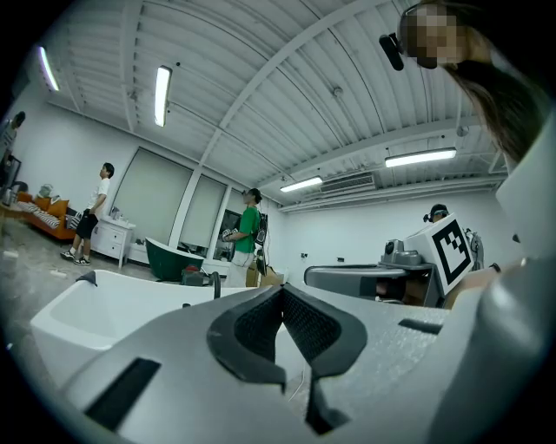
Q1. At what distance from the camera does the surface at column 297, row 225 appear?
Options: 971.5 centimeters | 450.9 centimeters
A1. 450.9 centimeters

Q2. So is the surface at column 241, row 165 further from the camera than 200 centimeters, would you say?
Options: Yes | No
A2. Yes

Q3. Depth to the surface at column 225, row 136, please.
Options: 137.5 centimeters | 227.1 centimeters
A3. 227.1 centimeters

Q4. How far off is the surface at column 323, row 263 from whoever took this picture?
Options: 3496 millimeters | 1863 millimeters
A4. 3496 millimeters

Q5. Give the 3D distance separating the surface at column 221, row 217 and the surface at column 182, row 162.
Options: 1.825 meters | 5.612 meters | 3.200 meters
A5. 1.825 meters

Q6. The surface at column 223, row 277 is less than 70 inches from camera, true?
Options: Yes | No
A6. No

